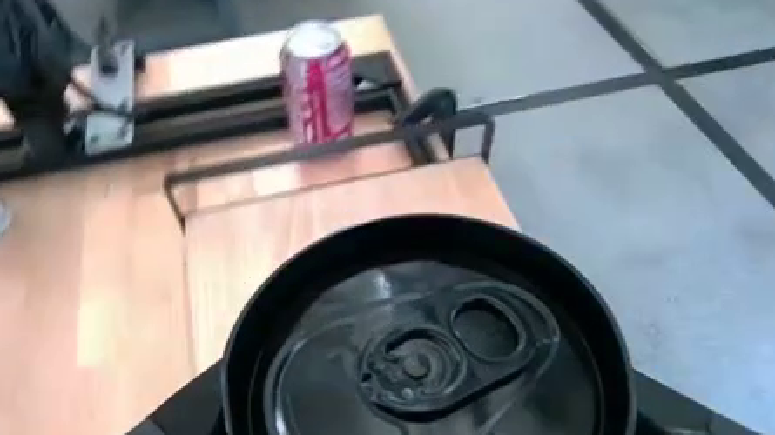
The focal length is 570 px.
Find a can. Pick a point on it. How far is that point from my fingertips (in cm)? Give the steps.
Where the fingertips would meet: at (407, 387), depth ≈ 10.9 cm
Can: at (317, 87), depth ≈ 49.2 cm
Ahead = object depth − fingertip depth = 49.2 − 10.9 = 38.3 cm
Right of the fingertips ≈ -4.1 cm
Down from the fingertips ≈ -19.5 cm
Distance = √(ahead² + right² + down²) = √(38.3² + (-4.1)² + (-19.5)²) = 43.2 cm
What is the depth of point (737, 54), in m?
1.863
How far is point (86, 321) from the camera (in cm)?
49.6
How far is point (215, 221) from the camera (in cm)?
35.4
